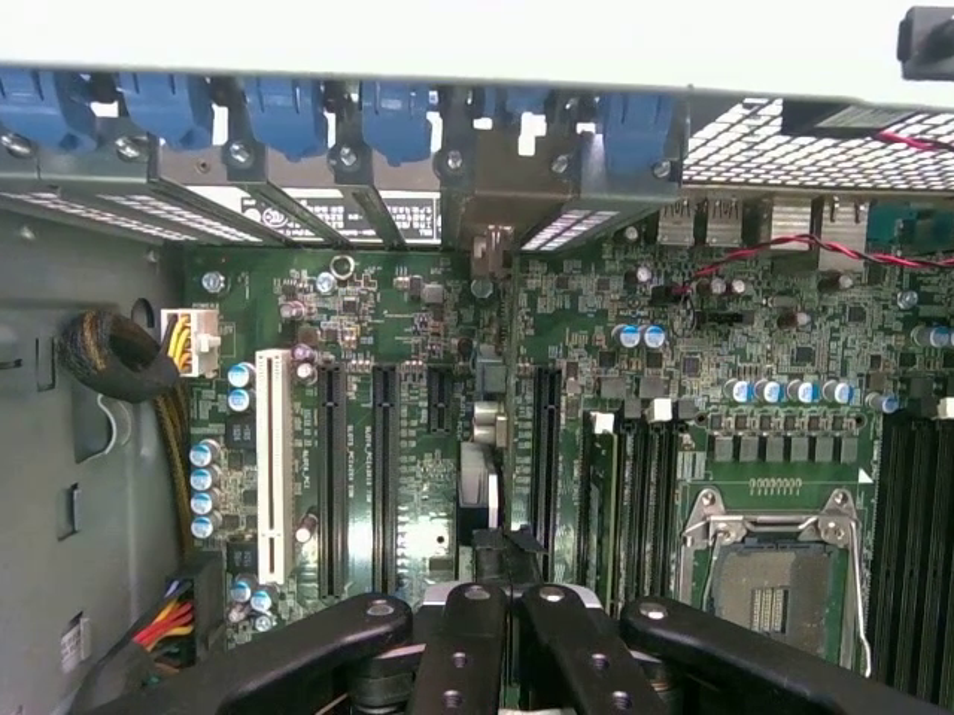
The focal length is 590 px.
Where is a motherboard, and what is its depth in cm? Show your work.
Location: (677, 417)
Endpoints: (193, 428), (882, 457)
Apparent size = √((882 - 193)² + (457 - 428)²) = 690 px
True size ≈ 27.4 cm
Depth = focal length × true size / apparent size = 590 × 27.4 / 690 = 23.4 cm
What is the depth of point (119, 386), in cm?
16.1
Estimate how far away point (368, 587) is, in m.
0.229
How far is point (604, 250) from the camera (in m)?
0.225
